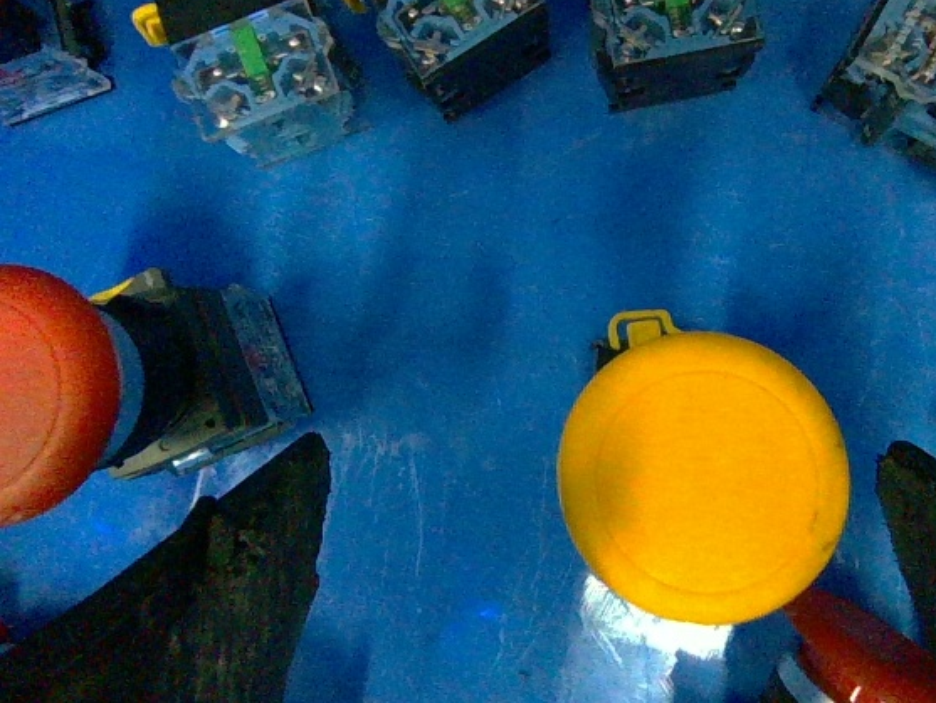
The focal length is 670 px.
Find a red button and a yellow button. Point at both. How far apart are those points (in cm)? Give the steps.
Red button: at (57, 357), depth ≈ 9.4 cm
Yellow button: at (703, 466), depth ≈ 8.6 cm
Difference across the image ≈ 9.0 cm
Depth difference = 9.4 - 8.6 = 0.8 cm
Straight-line distance = sqrt(difference across the image^2 + depth difference^2) = sqrt(9.0^2 + 0.8^2) = 9.0 cm
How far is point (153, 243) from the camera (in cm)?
17.3
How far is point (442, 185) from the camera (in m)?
0.170
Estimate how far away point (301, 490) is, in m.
0.087
